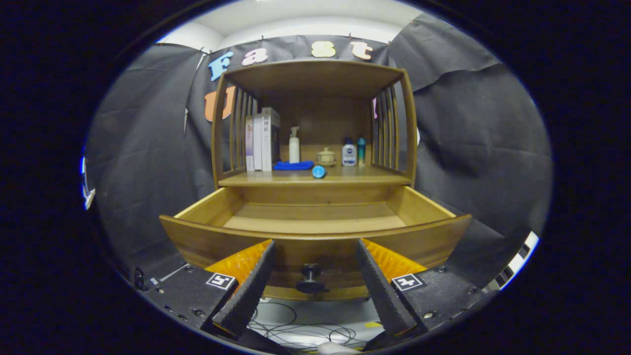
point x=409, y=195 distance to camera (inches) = 14.1
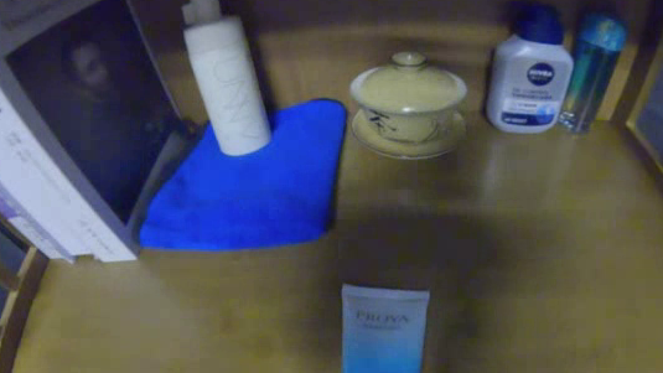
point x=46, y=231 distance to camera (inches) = 9.3
